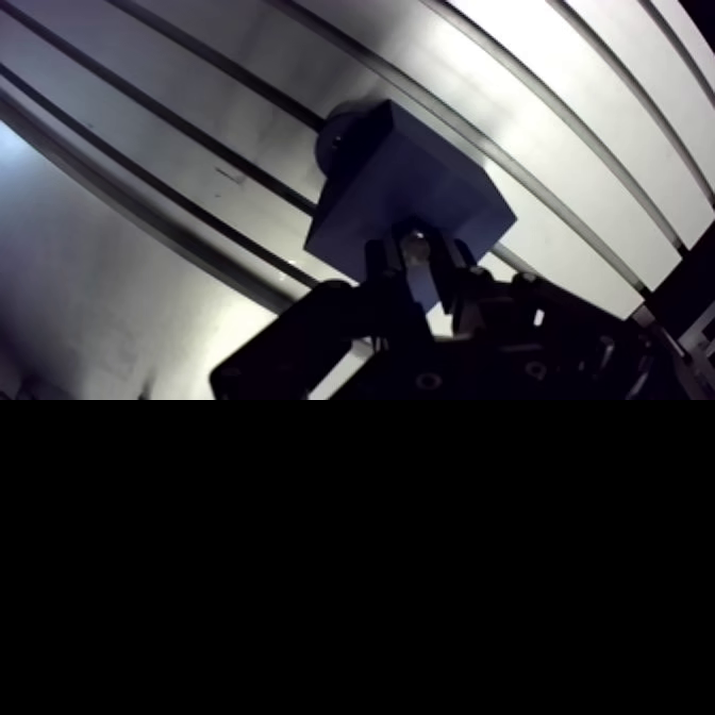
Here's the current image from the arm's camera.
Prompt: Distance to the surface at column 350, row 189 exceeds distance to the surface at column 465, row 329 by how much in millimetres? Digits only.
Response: 50

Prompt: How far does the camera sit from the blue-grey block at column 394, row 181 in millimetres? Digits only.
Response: 176

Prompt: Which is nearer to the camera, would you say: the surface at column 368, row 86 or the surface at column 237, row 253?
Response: surface at column 368, row 86

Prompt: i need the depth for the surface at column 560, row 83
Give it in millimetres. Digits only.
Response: 216

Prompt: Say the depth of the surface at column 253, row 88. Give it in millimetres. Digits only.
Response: 239

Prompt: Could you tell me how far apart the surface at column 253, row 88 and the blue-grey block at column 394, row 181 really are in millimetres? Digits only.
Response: 116

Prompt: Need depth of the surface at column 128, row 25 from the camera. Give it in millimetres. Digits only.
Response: 221

